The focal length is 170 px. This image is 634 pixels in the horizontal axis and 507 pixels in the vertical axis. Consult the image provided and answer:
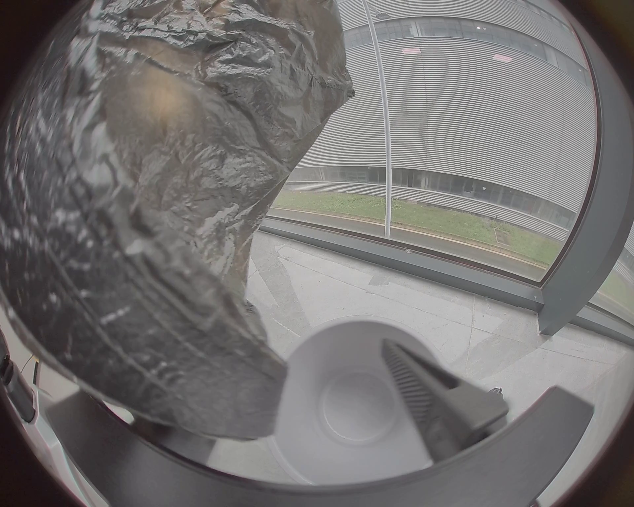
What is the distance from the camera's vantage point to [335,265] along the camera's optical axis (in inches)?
25.37

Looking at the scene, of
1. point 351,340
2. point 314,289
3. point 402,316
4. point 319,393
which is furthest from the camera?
point 314,289

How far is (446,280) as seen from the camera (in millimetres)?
457

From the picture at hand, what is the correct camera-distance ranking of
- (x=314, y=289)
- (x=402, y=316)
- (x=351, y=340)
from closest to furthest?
1. (x=351, y=340)
2. (x=402, y=316)
3. (x=314, y=289)

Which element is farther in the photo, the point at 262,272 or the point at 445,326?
the point at 262,272

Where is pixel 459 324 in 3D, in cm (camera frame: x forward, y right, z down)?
(36.8, 39.5, 19.4)

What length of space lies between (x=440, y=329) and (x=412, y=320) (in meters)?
0.085

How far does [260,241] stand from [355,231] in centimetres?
49.7

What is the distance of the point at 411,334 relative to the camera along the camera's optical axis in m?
0.191

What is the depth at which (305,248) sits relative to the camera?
0.755 meters

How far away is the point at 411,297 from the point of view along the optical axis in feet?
1.550

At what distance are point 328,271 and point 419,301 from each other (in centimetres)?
32.7

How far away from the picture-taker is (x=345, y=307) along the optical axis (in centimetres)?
50.3

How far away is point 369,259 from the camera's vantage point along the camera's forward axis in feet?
1.996

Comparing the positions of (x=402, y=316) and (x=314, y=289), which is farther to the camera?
(x=314, y=289)

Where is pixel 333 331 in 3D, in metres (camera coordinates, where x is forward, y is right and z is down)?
(0.238, 0.024, 0.113)

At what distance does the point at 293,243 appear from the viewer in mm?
803

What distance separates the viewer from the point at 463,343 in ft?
1.073

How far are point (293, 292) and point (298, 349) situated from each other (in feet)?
1.223

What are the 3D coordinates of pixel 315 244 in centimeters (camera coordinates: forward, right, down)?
(74.4, -0.7, -4.2)

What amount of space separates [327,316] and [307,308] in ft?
0.239

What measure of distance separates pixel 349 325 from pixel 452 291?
0.433 meters
